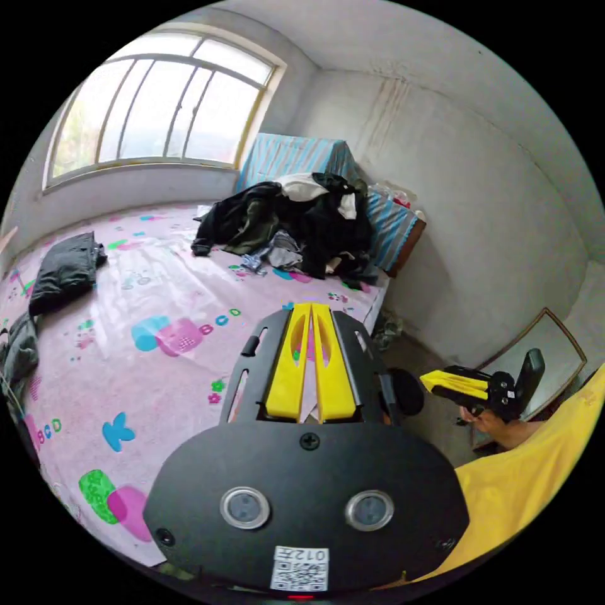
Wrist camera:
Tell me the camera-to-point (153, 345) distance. ~43.1 centimeters
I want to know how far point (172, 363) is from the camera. ~42.2 centimeters
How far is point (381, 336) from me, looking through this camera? ~203.8 centimeters
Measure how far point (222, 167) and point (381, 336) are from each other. ~303.2 centimeters
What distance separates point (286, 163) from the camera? ~168.0 centimeters
